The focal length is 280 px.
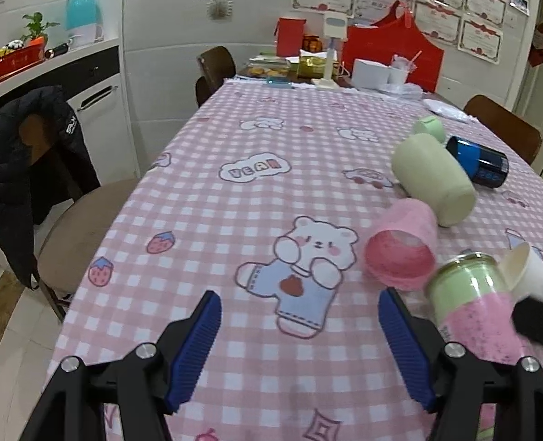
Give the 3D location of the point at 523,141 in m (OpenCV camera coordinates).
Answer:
(0.840, -0.272, 0.639)

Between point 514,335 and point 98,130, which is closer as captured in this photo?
point 514,335

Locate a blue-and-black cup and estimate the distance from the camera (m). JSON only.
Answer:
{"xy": [480, 162], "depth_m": 0.355}

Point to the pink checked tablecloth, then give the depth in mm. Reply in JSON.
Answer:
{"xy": [251, 199], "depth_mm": 319}

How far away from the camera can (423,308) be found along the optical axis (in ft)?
0.702

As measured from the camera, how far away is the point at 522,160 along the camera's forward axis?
527 mm

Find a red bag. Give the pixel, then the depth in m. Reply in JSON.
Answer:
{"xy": [393, 48], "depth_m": 0.892}

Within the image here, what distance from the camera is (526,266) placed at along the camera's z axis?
16.0 centimetres

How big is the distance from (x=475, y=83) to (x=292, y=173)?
56.38 inches

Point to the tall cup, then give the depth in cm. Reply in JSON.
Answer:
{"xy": [475, 309], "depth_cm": 14.3}

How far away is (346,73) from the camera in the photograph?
99.5 cm

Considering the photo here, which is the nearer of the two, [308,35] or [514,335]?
[514,335]

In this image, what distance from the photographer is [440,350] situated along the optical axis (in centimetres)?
6.7

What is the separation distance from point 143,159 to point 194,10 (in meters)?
0.889

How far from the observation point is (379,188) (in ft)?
1.161

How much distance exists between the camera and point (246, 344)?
19.0 centimetres

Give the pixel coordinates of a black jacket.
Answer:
[30,162]

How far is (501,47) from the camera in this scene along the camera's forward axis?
2.974 ft

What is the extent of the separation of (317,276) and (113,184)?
0.898 meters

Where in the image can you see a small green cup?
(429, 128)

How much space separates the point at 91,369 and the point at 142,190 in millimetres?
282

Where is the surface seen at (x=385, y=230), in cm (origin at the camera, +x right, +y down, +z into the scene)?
(9.0, 0.8, 21.3)

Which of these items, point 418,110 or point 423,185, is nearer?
point 423,185
